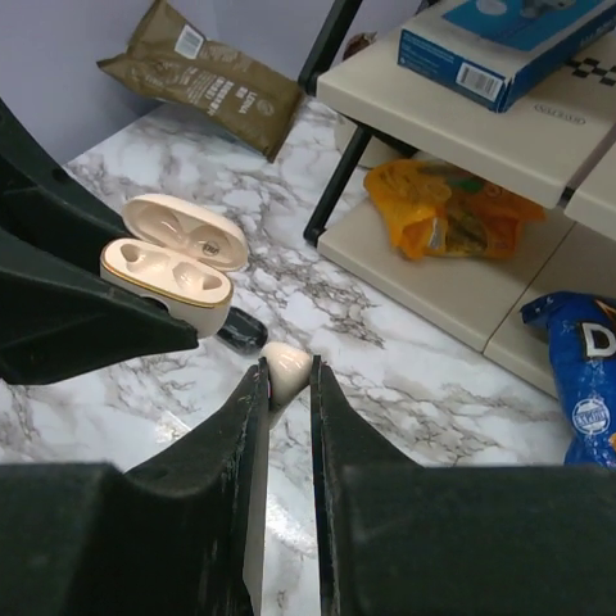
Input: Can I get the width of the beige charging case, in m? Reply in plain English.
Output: The beige charging case: about 0.047 metres.
